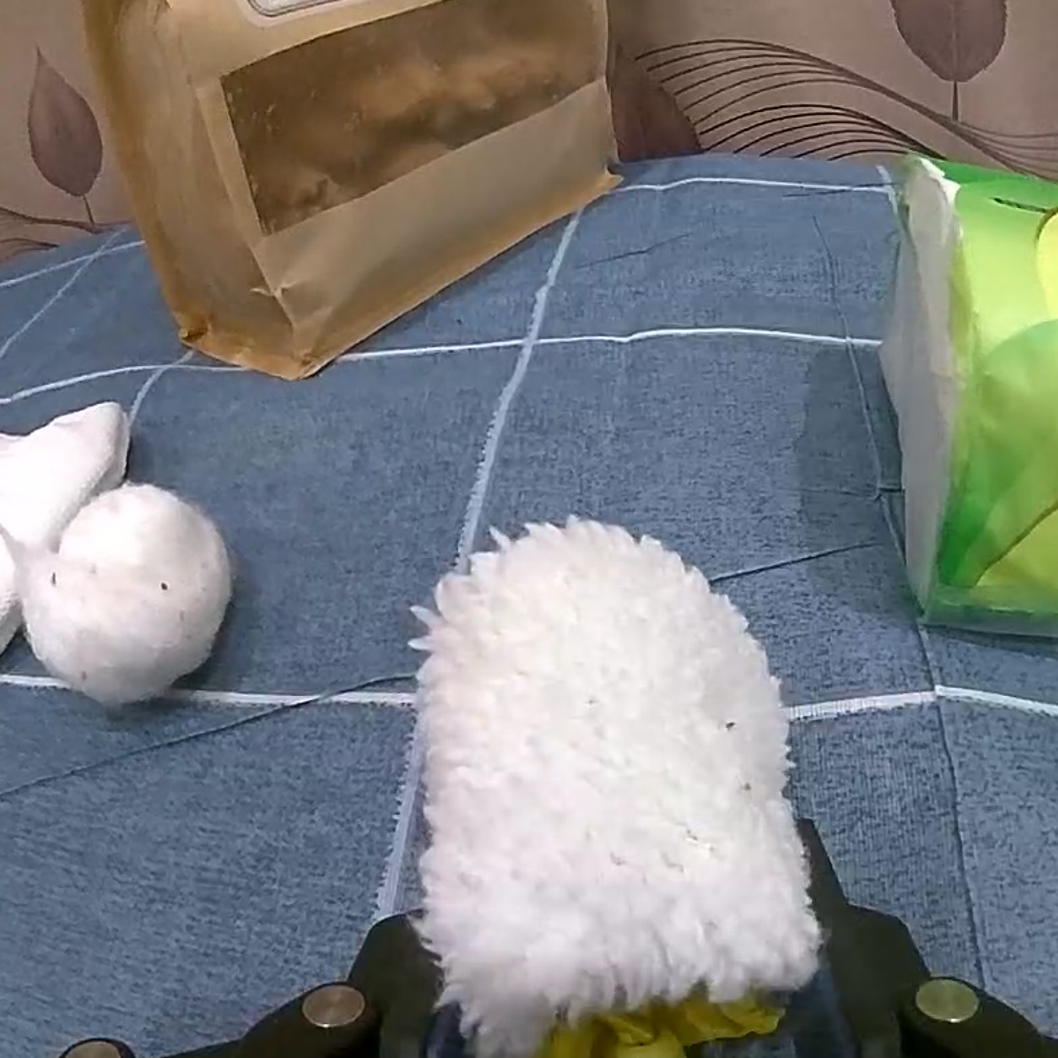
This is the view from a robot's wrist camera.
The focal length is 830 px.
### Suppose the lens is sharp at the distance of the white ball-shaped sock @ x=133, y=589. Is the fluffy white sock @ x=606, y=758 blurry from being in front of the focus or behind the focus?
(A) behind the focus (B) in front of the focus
B

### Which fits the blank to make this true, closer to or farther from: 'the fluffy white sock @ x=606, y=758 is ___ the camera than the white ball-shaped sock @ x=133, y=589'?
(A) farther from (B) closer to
B

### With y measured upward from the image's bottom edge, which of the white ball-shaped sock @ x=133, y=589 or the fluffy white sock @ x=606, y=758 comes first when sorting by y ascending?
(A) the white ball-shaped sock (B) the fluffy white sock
B

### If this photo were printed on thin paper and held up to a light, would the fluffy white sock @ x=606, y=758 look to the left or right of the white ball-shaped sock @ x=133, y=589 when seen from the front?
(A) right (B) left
A

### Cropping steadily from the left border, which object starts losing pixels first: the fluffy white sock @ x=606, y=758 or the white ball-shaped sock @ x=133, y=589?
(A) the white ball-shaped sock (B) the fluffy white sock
A

